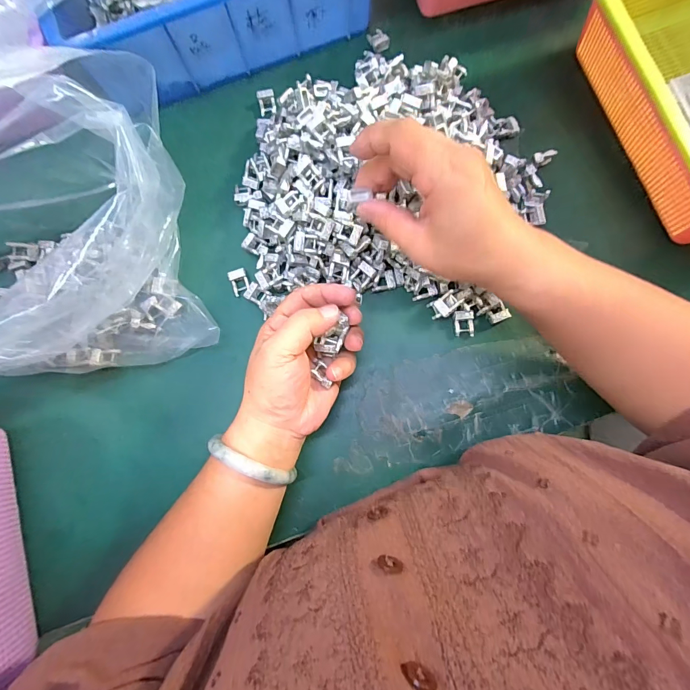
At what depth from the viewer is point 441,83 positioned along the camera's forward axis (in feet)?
1.096

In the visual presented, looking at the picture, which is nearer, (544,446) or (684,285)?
(544,446)

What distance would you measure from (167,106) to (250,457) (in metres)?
0.369

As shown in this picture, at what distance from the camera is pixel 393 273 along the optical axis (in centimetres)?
32.8

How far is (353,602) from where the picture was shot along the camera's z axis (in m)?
0.166

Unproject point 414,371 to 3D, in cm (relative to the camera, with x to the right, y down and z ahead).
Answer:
(6.1, 2.3, 32.1)

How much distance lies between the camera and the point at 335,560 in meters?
0.190

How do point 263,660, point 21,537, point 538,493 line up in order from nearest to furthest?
1. point 263,660
2. point 538,493
3. point 21,537

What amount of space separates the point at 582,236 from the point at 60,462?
0.509 metres

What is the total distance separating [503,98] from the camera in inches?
14.34

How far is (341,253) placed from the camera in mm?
313

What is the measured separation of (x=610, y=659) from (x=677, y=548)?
0.169ft

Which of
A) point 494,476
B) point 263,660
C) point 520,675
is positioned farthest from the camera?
point 494,476

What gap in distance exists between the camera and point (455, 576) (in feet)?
0.574

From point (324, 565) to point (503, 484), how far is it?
0.106 meters

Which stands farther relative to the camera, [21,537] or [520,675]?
[21,537]

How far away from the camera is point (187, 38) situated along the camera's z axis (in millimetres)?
330

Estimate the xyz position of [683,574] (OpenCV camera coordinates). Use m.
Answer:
(0.131, 0.089, 0.141)

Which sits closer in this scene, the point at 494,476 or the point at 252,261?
the point at 494,476

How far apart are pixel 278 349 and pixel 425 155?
138 millimetres

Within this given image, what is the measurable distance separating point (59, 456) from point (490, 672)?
35.6cm

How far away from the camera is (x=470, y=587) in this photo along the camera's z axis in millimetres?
169

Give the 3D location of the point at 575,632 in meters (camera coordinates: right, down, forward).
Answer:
(0.090, 0.112, 0.143)
